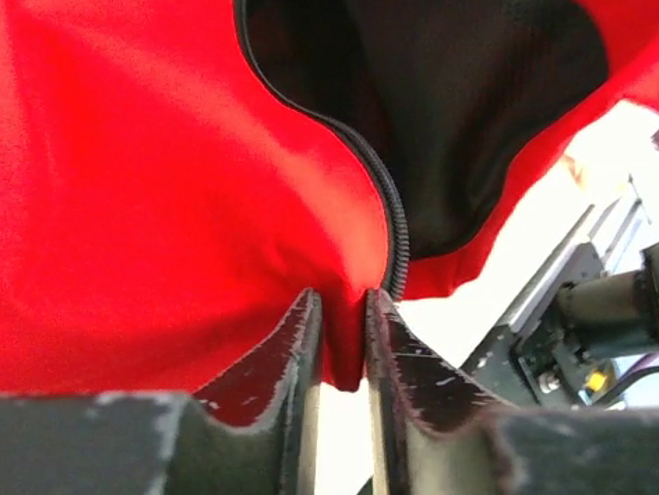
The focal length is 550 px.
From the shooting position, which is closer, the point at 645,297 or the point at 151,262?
the point at 151,262

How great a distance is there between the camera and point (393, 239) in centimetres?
15.2

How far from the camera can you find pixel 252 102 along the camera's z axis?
0.544 feet

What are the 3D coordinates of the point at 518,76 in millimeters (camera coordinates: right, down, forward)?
(56, -51, 159)

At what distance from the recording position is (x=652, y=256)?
0.367 meters

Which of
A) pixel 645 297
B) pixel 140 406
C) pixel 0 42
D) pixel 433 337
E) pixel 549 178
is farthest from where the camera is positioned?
pixel 549 178

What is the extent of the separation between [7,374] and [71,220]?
49 mm

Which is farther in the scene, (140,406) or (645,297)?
(645,297)

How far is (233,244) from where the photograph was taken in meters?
0.164

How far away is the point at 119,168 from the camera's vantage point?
17.3cm

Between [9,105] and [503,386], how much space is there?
317mm

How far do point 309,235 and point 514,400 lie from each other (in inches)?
10.70

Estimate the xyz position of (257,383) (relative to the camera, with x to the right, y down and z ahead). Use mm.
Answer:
(-11, 21, 86)

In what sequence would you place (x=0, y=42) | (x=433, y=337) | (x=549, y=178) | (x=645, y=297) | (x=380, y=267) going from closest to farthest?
(x=380, y=267), (x=0, y=42), (x=433, y=337), (x=645, y=297), (x=549, y=178)

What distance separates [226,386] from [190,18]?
0.140 m

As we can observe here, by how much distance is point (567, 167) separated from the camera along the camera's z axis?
1.749 ft

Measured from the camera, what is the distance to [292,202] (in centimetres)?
14.7

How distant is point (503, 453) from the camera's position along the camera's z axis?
3.7 centimetres

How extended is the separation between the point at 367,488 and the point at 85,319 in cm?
16.5

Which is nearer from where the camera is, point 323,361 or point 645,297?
point 323,361

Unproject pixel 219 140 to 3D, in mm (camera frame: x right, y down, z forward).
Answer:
(-32, -31, 158)

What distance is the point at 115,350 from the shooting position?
0.167 m

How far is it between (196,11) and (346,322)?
0.117 meters
